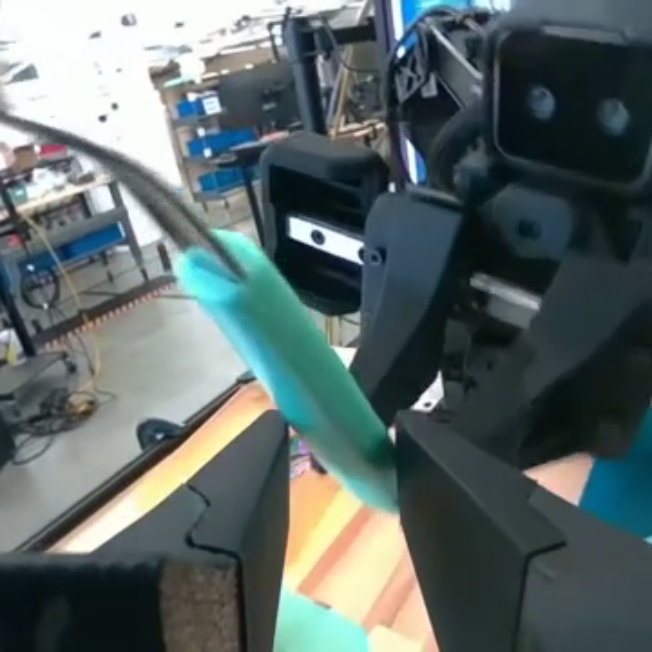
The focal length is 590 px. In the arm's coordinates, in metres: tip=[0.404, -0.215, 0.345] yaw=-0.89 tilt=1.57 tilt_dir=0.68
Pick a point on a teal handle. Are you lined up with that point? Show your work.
Teal handle: pixel (330, 435)
Spot straight below the gripper: (343, 434)
Offset right in the picture ≈ -0.003 m
Offset up in the picture ≈ -0.003 m
Picture right, in the arm's axes = (cos(yaw), sin(yaw)) = (cos(-0.89), sin(-0.89)) = (0.629, -0.777)
Picture up, in the arm's axes = (-sin(yaw), cos(yaw)) = (0.777, 0.629)
Move = offset right * picture right + offset up * picture up = -0.003 * (0.629, -0.777) + (-0.003) * (0.777, 0.629) = (-0.004, 0.000) m
Target = tip + move = (0.404, -0.215) + (-0.004, 0.000) = (0.400, -0.215) m
Distance to move = sqrt((-0.004)^2 + 0.000^2) = 0.004 m
Lined up (within 0.02 m)? 0.004 < 0.02, so yes
